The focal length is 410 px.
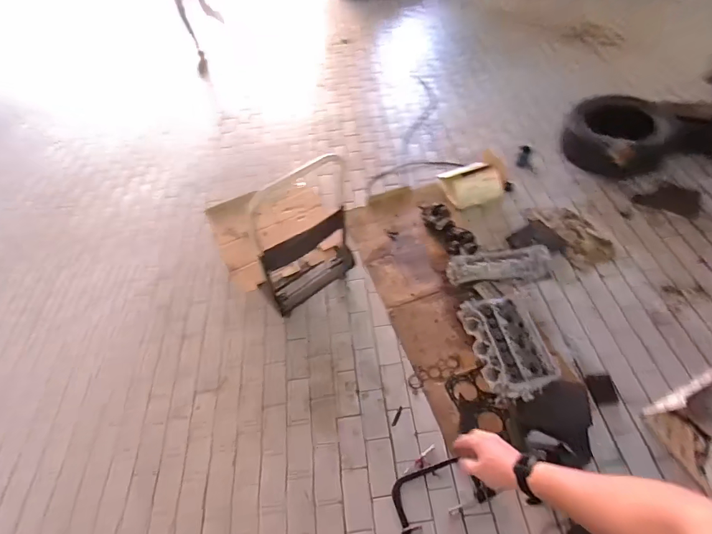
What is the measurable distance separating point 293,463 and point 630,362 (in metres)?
1.492

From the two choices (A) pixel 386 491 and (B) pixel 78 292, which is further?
(B) pixel 78 292

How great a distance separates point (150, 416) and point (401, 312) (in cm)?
118.6

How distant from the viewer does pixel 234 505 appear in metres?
1.546

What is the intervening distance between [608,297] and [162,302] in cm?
222.1

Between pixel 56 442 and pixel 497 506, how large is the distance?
178.7 centimetres

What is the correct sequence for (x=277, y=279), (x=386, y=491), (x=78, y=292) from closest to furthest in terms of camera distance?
1. (x=386, y=491)
2. (x=277, y=279)
3. (x=78, y=292)

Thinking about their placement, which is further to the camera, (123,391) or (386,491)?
(123,391)

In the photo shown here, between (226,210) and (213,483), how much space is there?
1.281m

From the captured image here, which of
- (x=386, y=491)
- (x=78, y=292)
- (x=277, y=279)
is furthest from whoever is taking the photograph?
(x=78, y=292)

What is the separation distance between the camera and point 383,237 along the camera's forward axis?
2.512 metres

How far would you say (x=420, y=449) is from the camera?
159.9 centimetres

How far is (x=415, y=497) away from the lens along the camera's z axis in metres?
1.503

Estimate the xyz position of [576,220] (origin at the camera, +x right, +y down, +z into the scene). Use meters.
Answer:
(1.214, -0.258, 2.264)

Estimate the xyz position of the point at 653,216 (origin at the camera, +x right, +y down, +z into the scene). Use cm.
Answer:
(164.8, -28.1, 228.3)

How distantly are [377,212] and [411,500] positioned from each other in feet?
5.062

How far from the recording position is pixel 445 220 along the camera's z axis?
2189 mm

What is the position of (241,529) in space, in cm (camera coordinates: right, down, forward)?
(-41.7, 95.4, 149.4)

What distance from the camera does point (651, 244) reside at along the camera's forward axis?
2.189 metres

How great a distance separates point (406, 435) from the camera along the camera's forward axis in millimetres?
1633

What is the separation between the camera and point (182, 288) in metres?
2.171

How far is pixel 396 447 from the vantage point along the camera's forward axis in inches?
63.26

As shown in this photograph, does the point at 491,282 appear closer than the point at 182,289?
Yes
